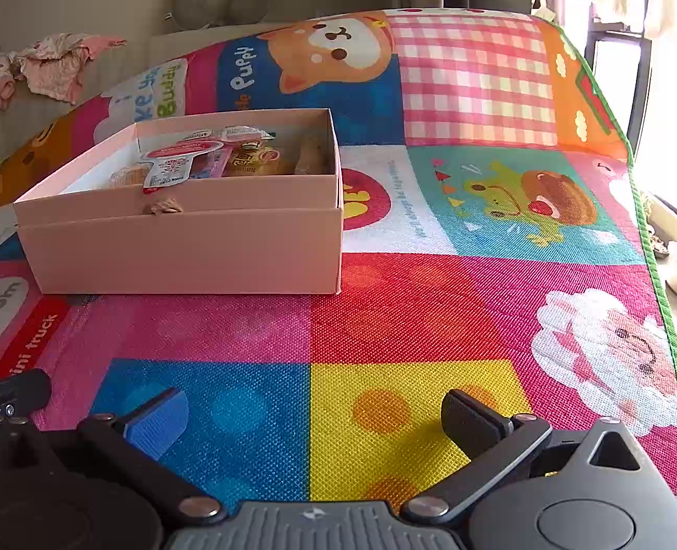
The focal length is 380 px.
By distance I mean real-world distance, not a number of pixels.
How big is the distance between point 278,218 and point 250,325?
0.056m

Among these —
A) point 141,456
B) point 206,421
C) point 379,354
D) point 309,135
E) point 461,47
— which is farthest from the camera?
point 461,47

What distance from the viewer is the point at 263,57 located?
37.9 centimetres

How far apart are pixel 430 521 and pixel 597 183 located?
435 millimetres

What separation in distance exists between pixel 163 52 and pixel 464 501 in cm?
117.7

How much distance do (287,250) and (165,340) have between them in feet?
0.255

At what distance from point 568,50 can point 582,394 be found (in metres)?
0.453

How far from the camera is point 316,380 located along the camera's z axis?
6.53 inches

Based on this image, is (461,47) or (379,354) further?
(461,47)

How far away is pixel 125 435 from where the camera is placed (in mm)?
83

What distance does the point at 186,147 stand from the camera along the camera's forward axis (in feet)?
0.789

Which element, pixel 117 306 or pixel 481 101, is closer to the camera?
pixel 117 306

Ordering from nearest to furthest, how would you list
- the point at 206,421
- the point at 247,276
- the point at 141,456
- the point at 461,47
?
the point at 141,456, the point at 206,421, the point at 247,276, the point at 461,47

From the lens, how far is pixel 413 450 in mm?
138

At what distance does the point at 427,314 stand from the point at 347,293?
4.7 centimetres

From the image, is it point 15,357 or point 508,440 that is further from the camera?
point 15,357

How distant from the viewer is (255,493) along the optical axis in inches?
4.71

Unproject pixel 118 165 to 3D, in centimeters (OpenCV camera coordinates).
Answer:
(-19.5, -10.2, 29.8)

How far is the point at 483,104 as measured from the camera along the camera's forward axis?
387mm

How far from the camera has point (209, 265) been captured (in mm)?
197

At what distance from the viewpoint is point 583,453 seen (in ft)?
0.215

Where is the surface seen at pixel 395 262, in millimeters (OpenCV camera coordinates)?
(37, -8, 252)

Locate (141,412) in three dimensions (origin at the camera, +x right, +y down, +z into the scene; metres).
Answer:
(-0.055, 0.038, 0.095)
